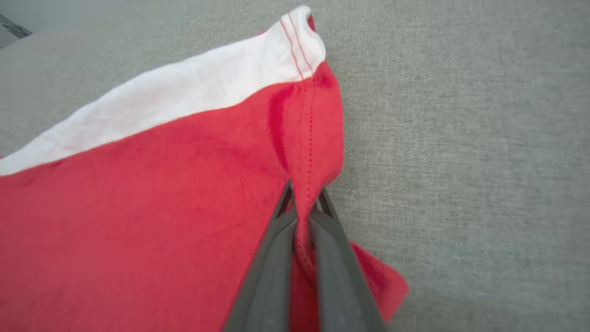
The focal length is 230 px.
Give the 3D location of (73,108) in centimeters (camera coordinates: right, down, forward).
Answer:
(-18.8, -4.9, 18.5)

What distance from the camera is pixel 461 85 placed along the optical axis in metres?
0.12

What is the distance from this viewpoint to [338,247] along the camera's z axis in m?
0.07

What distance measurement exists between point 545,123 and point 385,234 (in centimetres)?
9.1

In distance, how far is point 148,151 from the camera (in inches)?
5.38

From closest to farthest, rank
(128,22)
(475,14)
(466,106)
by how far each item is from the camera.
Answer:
(466,106), (475,14), (128,22)

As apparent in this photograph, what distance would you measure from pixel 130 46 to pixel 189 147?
0.487ft

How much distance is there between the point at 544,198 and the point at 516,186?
11 millimetres

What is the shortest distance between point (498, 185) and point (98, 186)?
8.26 inches

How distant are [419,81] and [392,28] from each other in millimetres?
44

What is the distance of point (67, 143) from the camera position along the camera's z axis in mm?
147

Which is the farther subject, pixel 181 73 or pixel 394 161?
pixel 181 73

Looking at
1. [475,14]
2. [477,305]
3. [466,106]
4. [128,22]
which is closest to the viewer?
[477,305]

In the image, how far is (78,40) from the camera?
9.19 inches

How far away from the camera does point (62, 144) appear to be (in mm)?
147

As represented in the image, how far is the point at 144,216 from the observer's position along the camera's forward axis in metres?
0.12

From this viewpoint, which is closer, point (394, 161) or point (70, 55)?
point (394, 161)

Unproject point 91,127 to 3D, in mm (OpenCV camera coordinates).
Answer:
(-133, -25, 144)

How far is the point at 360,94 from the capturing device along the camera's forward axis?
125 millimetres

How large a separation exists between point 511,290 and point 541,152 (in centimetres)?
6.1

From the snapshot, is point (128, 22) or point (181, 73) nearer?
point (181, 73)

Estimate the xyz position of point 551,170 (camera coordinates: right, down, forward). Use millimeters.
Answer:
(110, 2, 93)

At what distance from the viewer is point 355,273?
61 mm
